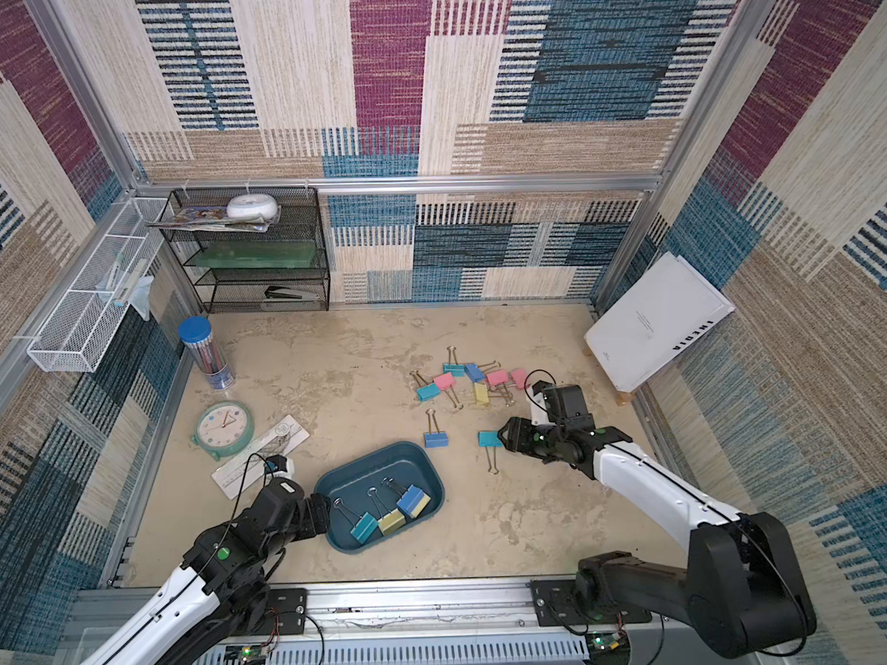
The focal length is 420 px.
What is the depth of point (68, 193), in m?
0.766
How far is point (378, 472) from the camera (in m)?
0.911
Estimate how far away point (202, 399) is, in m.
1.034
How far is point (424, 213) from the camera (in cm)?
104.6
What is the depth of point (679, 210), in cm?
93.4
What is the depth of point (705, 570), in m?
0.425
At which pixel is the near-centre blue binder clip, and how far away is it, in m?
(414, 502), 0.828 m
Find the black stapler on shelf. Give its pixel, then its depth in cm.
(273, 291), 112.3 cm
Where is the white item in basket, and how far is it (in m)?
(139, 297), 0.791 m
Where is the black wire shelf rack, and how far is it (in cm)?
(250, 247), 108.5 cm
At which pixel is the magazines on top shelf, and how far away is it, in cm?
(240, 214), 88.4 cm
